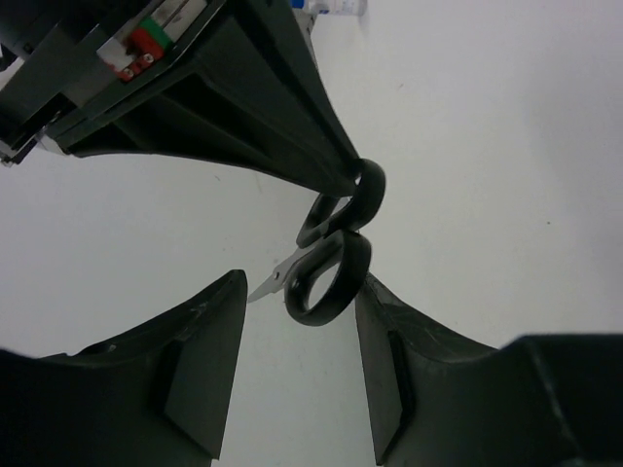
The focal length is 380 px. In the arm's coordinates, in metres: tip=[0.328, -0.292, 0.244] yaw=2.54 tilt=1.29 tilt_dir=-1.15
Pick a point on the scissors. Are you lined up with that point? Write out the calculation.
Scissors: pixel (329, 240)
Spot straight below the gripper: right of the image
Offset right in the image ≈ 0.013 m (as if seen from straight overhead; perspective puts the point's pixel left of the landing spot)
Offset up in the image ≈ 0.020 m
Image right, in the arm's axes = (cos(yaw), sin(yaw)) = (cos(2.54), sin(2.54)) = (-0.824, 0.566)
Image up, in the arm's axes = (-sin(yaw), cos(yaw)) = (-0.566, -0.824)
Move = offset right × image right + offset up × image up = 0.013 × (-0.824, 0.566) + 0.020 × (-0.566, -0.824) = (-0.022, -0.009) m
Target = tip + move = (0.328, -0.292) + (-0.022, -0.009) = (0.306, -0.301) m
Distance to move = √((-0.022)² + (-0.009)²) = 0.024 m
Lined up (within 0.02 m)? 0.024 ≥ 0.02, so no
